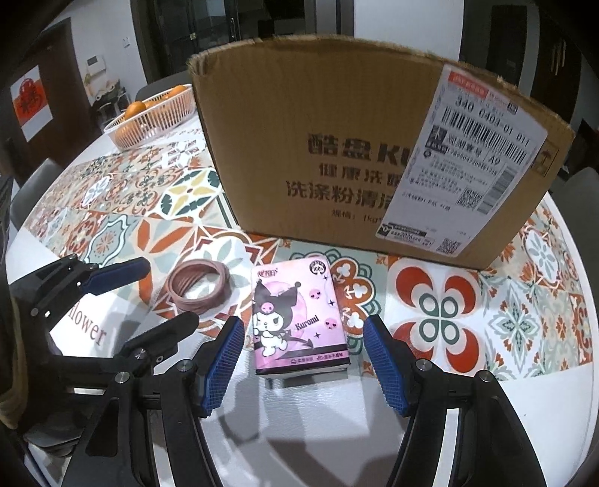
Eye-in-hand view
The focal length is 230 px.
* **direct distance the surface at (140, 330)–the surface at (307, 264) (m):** 0.146
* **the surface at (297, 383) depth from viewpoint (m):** 0.128
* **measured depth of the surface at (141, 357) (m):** 0.083
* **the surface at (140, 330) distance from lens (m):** 0.149
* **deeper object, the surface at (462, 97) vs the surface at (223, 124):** surface at (223, 124)
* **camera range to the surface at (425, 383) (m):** 0.065
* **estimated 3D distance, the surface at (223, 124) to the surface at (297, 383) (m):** 0.160
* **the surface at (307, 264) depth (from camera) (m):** 0.146
